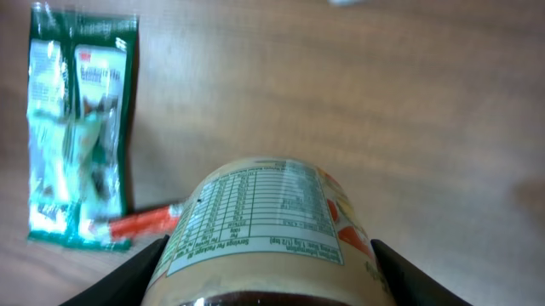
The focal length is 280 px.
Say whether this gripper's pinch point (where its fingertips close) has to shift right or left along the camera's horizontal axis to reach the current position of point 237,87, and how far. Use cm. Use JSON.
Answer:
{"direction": "left", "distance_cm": 3.6}

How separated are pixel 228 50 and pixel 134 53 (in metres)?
0.111

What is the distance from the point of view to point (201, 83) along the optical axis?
310mm

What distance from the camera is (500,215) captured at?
0.922ft

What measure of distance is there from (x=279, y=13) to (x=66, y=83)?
259mm

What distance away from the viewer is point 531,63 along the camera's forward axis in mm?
254

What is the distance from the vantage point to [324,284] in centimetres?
5.9

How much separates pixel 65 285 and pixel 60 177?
201 millimetres

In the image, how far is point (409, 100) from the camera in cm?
27.7

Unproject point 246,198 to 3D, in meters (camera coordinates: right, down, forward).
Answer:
(-0.007, 0.013, 0.079)

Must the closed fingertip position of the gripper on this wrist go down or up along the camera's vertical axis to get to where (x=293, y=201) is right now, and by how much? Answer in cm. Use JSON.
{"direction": "up", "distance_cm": 2.1}

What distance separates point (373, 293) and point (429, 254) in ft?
0.963

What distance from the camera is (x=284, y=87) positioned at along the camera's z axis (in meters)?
0.295

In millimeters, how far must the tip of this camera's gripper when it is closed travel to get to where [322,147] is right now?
217

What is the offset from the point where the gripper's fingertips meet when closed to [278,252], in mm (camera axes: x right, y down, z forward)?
(2, -12, -32)

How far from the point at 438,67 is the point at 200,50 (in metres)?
0.246

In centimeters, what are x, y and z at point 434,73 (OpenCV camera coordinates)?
(16.2, -7.8, 26.9)

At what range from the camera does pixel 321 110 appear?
293 millimetres

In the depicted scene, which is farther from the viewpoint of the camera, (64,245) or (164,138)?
(64,245)

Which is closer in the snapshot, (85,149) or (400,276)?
(400,276)

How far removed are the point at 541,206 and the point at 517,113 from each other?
98mm

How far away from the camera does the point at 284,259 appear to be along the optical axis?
0.202 ft

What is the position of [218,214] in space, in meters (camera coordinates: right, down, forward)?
(-0.014, 0.017, 0.075)

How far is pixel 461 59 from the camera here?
0.863ft

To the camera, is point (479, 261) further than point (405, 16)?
Yes

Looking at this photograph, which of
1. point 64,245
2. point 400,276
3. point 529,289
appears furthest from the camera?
point 64,245

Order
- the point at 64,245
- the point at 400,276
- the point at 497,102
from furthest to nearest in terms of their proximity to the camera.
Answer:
the point at 64,245
the point at 497,102
the point at 400,276
